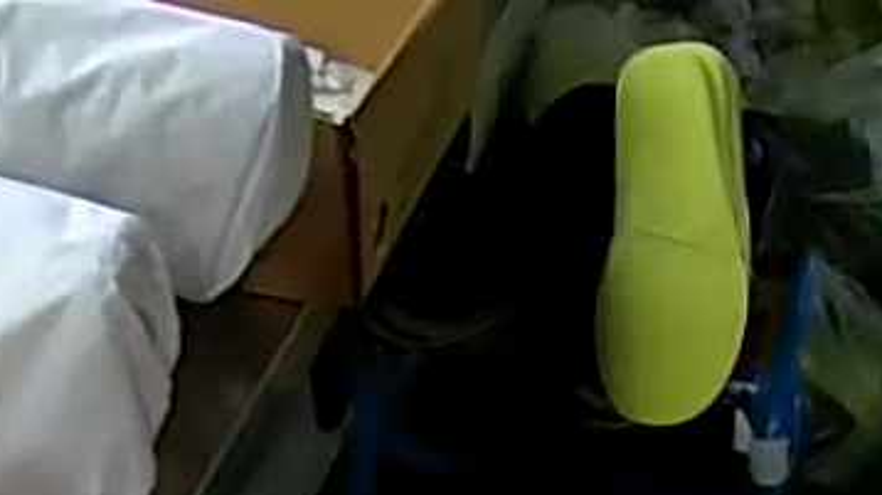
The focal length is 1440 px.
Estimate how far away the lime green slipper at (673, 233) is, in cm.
101.8
